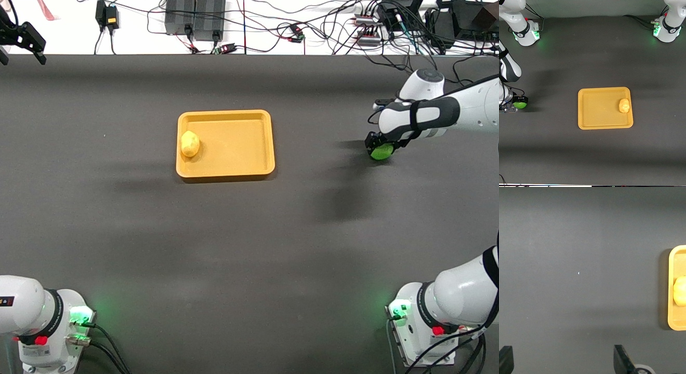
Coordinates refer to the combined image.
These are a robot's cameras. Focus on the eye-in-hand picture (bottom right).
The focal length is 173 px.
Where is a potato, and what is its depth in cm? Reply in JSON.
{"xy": [684, 290], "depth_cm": 48.9}
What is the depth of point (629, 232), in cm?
52.4
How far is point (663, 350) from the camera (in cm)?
57.7
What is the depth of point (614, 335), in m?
0.567
